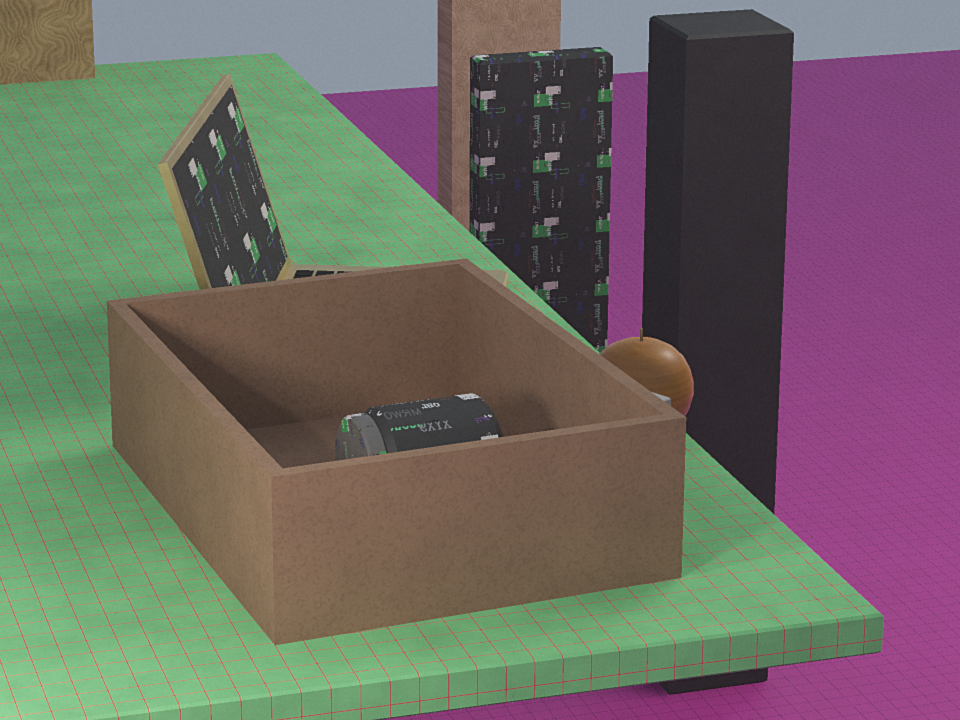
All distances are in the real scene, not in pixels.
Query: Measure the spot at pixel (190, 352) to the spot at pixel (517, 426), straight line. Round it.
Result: 0.3 meters
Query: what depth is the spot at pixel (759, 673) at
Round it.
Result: 3.7 meters
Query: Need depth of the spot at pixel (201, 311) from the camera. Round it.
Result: 2.2 meters
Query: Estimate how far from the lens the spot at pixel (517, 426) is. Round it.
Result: 2.2 meters
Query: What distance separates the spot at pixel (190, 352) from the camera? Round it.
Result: 2.2 meters
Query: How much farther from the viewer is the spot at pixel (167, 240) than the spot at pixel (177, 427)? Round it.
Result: 0.7 meters
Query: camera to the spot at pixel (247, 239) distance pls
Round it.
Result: 2.5 meters
